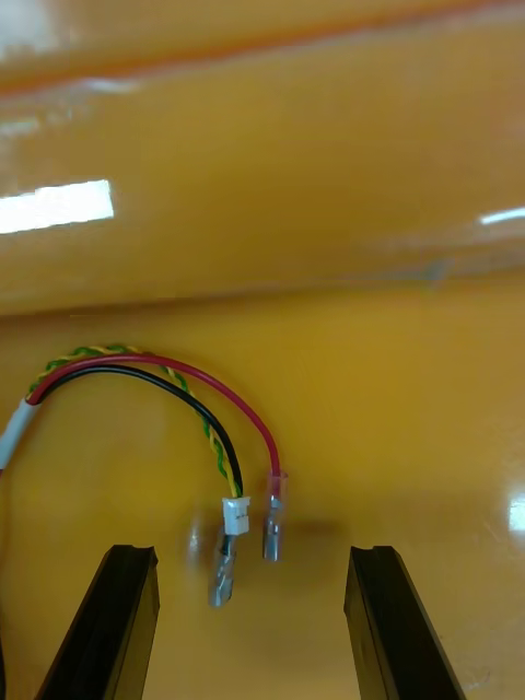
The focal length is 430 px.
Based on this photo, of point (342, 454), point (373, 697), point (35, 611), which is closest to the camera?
point (373, 697)

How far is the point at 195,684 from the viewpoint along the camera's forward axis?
0.135m

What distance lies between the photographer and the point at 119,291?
99 mm

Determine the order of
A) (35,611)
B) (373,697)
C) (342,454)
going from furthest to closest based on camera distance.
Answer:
(35,611) > (342,454) > (373,697)

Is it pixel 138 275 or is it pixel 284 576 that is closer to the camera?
pixel 138 275

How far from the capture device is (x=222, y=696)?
13.5cm

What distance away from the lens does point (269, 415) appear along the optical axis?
10.6cm

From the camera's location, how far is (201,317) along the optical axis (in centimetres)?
10.0

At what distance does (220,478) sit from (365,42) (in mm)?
101

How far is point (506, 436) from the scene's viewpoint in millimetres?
101

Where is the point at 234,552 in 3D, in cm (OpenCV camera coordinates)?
(-0.5, 5.5, 11.7)

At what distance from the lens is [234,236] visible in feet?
0.307

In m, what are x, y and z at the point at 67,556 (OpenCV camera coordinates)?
(-0.054, 0.060, 0.124)

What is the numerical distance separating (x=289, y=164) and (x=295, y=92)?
13 millimetres

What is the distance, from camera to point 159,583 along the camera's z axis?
12.4 centimetres

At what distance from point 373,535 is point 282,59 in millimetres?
112

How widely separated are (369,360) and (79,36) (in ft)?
0.293

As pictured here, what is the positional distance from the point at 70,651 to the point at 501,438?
3.92 inches

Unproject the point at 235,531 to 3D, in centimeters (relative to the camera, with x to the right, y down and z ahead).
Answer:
(-0.4, 4.3, 10.2)

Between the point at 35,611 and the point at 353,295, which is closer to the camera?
the point at 353,295

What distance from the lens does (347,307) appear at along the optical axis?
3.78 inches

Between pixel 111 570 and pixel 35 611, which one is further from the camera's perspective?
pixel 35 611

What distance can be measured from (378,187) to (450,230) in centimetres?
1.7
